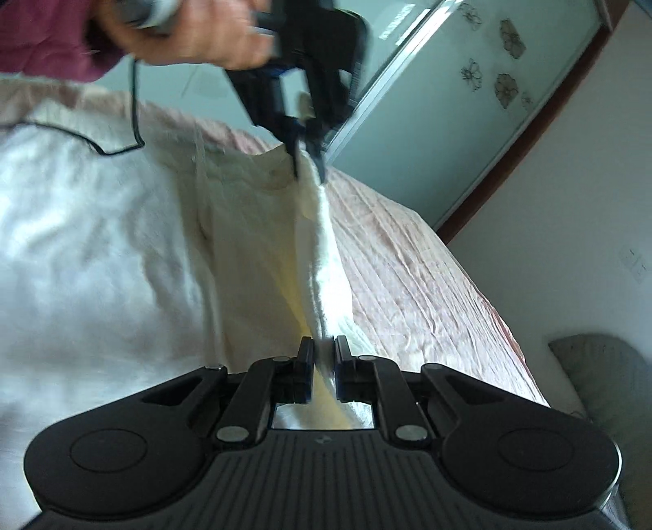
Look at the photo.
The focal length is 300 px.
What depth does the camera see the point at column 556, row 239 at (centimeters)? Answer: That's 101.6cm.
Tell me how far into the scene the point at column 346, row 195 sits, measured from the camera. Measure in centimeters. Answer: Roughly 40.3cm from the viewpoint.
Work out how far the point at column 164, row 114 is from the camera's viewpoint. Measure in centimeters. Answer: Close to 28.2cm.
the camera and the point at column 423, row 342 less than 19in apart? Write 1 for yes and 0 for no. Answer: 1
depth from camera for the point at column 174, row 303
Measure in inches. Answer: The point at column 174, row 303 sits about 5.9in away.
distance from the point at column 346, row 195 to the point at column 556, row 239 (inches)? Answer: Just about 45.4in.
